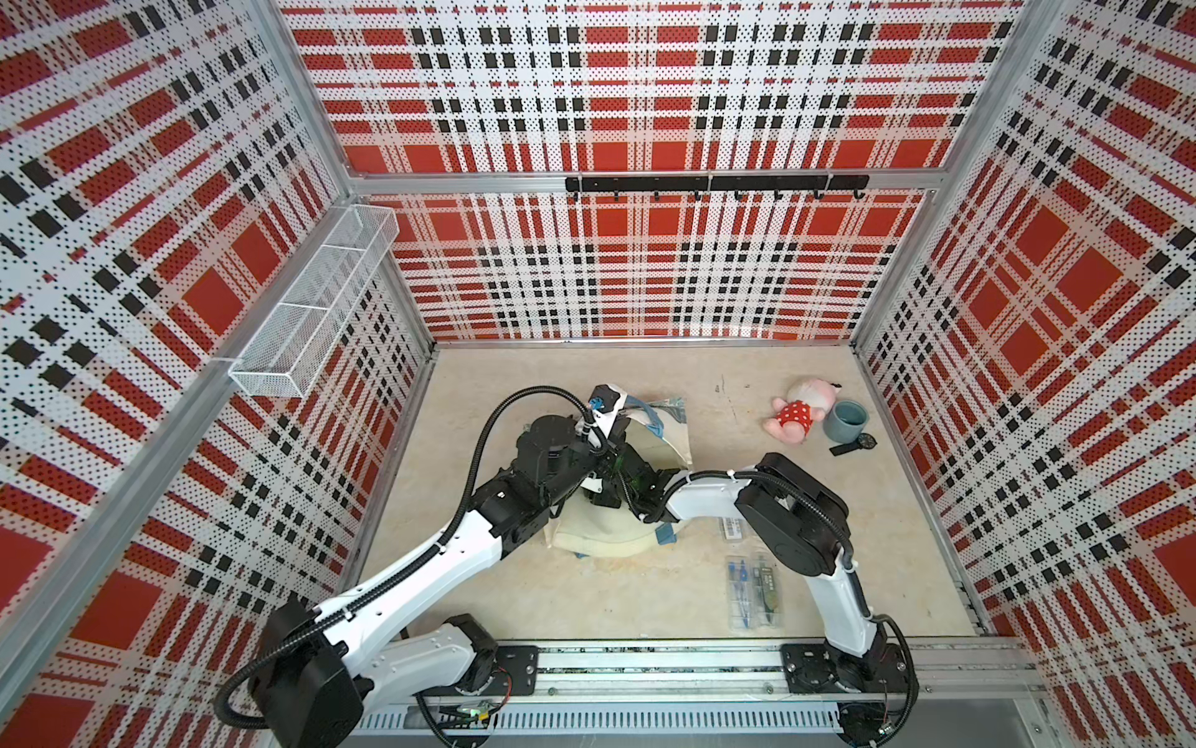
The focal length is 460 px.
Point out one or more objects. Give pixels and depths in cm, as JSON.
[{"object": "clear case green compass", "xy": [765, 576], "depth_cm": 83.2}, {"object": "white wire mesh basket", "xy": [356, 247], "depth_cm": 78.6}, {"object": "pink plush toy", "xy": [806, 402], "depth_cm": 102.0}, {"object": "teal ceramic cup", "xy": [846, 419], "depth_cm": 103.8}, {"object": "small black tool", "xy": [865, 441], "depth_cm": 103.1}, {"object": "aluminium base rail", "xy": [933, 693], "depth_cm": 72.4}]
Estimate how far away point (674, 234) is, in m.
1.036
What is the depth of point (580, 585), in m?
0.844
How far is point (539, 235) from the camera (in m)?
1.035
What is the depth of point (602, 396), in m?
0.617
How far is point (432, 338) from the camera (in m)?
1.271
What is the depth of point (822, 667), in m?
0.744
